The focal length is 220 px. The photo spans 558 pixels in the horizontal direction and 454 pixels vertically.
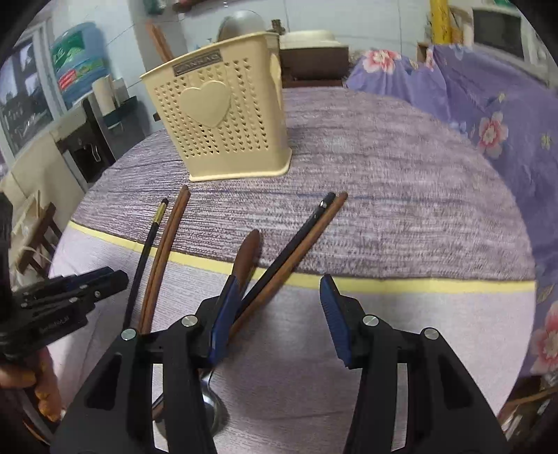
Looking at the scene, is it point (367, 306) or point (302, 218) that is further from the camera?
point (302, 218)

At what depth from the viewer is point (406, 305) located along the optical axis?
0.119 meters

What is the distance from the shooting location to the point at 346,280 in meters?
0.142

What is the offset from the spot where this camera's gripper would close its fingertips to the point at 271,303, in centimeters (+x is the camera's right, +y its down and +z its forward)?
(-0.7, 1.7, 1.2)

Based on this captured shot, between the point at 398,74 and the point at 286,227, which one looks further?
the point at 398,74

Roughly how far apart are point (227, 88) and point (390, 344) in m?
0.212

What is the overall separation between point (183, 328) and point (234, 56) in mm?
192

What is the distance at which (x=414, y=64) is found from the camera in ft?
1.522

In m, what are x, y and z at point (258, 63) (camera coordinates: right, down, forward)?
(-0.018, -0.134, 0.140)

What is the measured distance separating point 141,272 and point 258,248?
11.9cm

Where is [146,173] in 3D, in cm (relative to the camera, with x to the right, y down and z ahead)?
(-23.2, -9.0, 31.2)

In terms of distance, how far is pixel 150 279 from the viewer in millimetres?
162

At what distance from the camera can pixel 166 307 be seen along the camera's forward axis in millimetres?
148

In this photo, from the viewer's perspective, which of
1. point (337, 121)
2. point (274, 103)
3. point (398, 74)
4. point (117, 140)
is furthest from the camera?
point (117, 140)

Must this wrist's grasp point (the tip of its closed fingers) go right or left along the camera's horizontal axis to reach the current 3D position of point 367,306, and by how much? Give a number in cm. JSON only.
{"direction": "right", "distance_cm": 5.7}

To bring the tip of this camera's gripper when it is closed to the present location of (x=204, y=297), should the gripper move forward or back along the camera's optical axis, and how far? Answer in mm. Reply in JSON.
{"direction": "forward", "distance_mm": 22}

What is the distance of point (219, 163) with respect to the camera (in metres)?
0.235

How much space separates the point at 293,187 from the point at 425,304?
163 millimetres

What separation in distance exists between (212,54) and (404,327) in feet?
0.833

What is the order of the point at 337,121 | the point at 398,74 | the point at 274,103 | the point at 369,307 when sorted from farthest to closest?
1. the point at 398,74
2. the point at 337,121
3. the point at 274,103
4. the point at 369,307

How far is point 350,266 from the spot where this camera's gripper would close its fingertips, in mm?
55

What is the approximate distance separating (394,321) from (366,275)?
40 mm

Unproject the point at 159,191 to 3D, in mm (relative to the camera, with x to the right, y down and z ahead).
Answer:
(-166, -46, 260)

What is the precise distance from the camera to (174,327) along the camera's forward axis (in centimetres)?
7.1

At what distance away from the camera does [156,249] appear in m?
0.191

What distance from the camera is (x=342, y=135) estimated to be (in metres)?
0.279

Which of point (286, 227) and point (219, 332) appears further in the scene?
point (286, 227)
